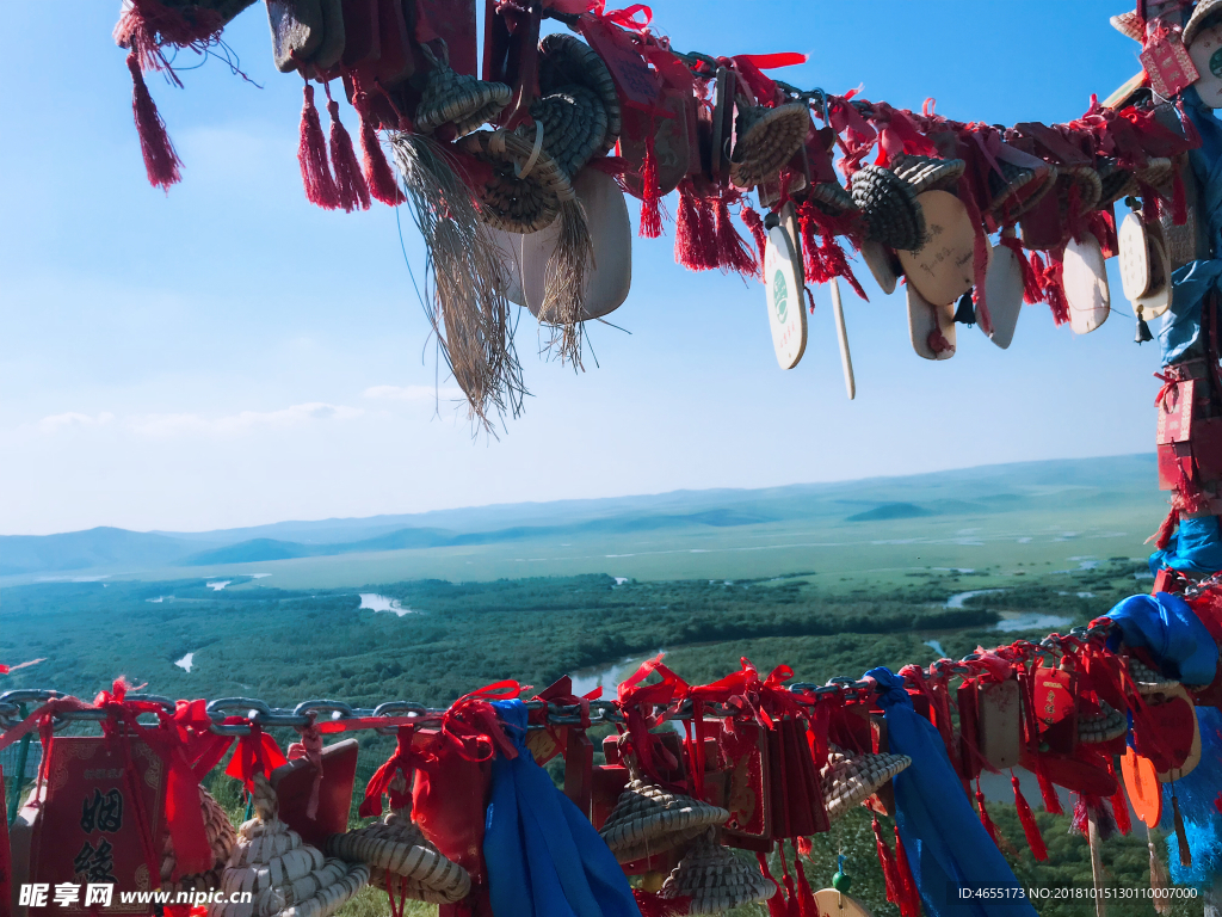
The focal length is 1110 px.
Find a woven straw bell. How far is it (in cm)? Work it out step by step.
Pixel: (584, 74)
Endpoints: (548, 36), (618, 139)
Apparent size = √((618 - 548)² + (139 - 36)²) = 125 px
Actual size ≈ 7.5 cm
Distance from the camera = focal length × actual size / apparent size = 1110 × 7.5 / 125 = 66.6 cm
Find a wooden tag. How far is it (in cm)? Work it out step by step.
Pixel: (602, 241)
Endpoints: (536, 317), (622, 192)
Apparent size = √((622 - 536)² + (317 - 192)²) = 152 px
Actual size ≈ 9.5 cm
Distance from the camera = focal length × actual size / apparent size = 1110 × 9.5 / 152 = 69.4 cm
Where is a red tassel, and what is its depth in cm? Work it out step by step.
Pixel: (152, 133)
Endpoints: (129, 51), (167, 190)
Apparent size = √((167 - 129)² + (190 - 51)²) = 144 px
Actual size ≈ 8.1 cm
Distance from the camera = focal length × actual size / apparent size = 1110 × 8.1 / 144 = 62.4 cm
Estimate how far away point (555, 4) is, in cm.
67.0
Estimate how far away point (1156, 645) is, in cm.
90.8
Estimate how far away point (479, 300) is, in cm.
61.3
